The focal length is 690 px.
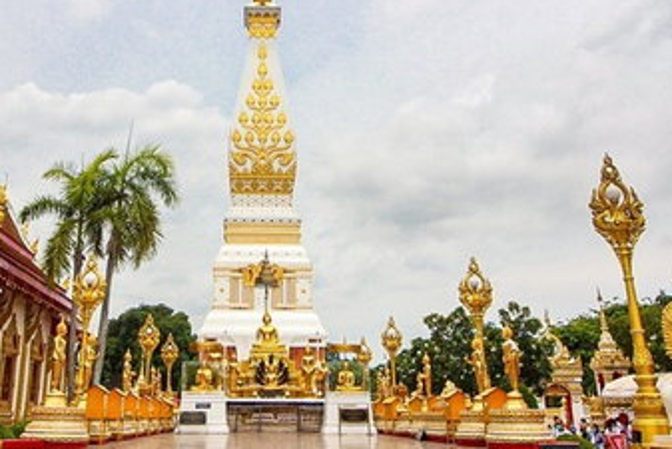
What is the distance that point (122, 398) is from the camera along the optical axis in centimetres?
1320

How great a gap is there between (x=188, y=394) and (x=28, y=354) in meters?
8.77

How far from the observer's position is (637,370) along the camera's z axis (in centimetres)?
863

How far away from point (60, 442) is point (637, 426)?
25.0 ft

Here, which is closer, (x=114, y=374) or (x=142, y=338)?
(x=142, y=338)

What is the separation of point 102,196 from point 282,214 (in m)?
17.2

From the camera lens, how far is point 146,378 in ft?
67.9

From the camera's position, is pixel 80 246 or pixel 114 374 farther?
pixel 114 374

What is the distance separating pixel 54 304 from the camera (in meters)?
22.7

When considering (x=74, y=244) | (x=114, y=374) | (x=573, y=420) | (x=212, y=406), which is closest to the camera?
(x=212, y=406)

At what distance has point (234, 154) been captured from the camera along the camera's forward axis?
36889 mm

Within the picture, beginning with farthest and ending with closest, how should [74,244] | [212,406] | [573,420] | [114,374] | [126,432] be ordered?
1. [114,374]
2. [573,420]
3. [74,244]
4. [212,406]
5. [126,432]

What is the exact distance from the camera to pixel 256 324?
30.1 m

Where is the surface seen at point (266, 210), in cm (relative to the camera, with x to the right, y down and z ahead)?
(-387, -74, 3604)

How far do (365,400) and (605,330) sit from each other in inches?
944

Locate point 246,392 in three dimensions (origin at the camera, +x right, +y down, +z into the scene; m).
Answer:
(-2.41, 4.32, 17.71)

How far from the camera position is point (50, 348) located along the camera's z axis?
24235 millimetres

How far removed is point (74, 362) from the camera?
19193 millimetres

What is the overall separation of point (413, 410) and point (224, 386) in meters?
5.66

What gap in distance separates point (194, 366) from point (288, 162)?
12.8 metres

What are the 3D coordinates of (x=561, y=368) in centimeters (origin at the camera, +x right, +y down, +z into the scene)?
(1009, 657, 3316)

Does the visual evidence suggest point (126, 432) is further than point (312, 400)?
No

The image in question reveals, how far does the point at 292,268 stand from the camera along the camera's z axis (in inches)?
1295
